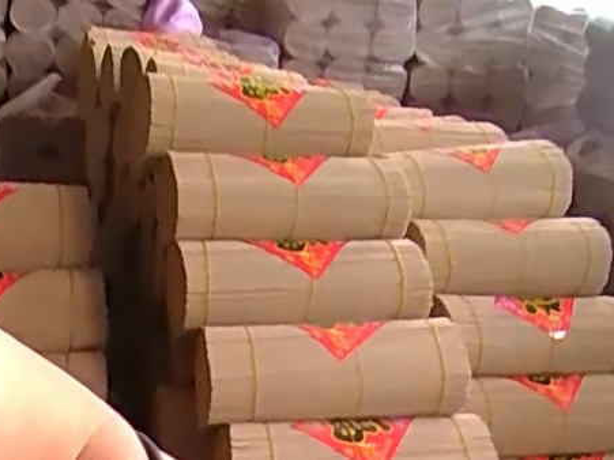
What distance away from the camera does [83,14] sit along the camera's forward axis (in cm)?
228.1

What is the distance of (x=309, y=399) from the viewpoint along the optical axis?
895 mm

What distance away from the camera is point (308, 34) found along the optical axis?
221.7cm

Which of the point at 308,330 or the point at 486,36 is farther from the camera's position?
the point at 486,36

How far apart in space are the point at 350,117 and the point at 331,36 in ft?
4.01

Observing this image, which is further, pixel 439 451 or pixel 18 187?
pixel 18 187

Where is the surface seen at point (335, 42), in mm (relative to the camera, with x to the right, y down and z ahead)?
(80, -526, 2170)

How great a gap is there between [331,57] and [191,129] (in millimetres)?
1141

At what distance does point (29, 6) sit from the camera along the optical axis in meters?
2.32

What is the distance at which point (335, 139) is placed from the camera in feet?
3.51

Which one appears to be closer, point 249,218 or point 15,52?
point 249,218

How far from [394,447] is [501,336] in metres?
0.30

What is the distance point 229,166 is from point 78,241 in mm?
236

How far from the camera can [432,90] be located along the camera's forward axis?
226.2cm

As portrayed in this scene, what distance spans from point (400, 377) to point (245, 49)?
1.33 meters

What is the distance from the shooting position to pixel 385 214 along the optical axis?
1005 mm

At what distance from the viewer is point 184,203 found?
977 millimetres

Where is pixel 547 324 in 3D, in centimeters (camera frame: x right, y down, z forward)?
(35.6, 14.0, 114.4)

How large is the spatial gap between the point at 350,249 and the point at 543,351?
34.4cm

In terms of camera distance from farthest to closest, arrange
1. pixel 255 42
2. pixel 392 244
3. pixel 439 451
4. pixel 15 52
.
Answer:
pixel 15 52, pixel 255 42, pixel 392 244, pixel 439 451

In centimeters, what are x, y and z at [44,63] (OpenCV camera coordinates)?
(-79.9, -50.7, 234.5)

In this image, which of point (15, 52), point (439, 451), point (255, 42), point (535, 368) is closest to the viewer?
point (439, 451)

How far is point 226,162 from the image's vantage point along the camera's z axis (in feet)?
3.52
